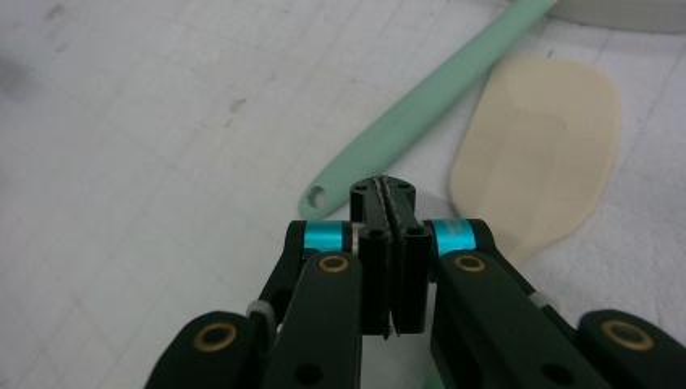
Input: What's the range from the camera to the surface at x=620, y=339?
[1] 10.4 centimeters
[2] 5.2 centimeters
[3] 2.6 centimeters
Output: 2
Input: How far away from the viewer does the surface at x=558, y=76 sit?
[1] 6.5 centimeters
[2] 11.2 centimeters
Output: 2
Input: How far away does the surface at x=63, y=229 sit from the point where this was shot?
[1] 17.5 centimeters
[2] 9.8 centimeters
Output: 1
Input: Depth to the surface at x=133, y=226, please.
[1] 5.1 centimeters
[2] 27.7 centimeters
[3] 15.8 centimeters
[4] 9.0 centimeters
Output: 3
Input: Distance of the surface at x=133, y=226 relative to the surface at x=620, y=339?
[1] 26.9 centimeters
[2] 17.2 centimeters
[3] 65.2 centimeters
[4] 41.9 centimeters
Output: 2
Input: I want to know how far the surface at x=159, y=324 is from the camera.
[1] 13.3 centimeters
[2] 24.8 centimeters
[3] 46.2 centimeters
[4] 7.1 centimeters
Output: 1
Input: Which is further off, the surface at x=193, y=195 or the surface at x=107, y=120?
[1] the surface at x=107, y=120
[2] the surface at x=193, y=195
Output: 1
